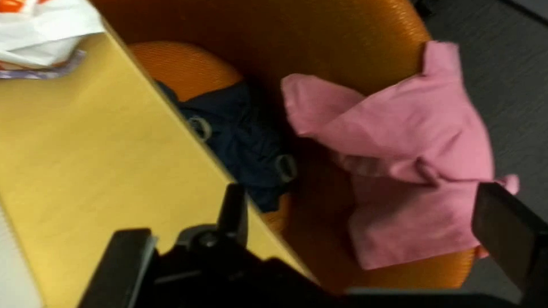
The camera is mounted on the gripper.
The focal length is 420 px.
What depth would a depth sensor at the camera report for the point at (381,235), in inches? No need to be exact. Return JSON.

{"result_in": 19}

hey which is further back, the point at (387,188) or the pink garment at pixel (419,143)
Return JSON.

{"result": "point at (387,188)"}

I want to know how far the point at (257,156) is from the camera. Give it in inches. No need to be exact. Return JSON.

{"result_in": 28}

